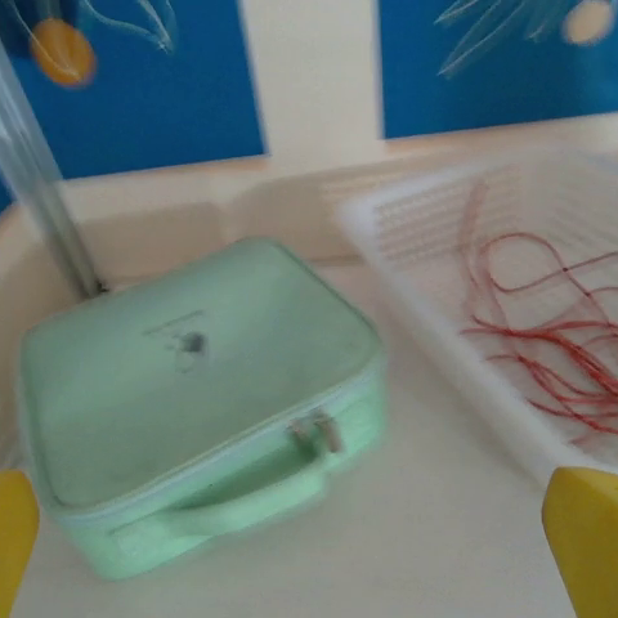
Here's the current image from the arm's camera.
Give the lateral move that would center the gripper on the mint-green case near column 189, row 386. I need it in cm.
left 6.7
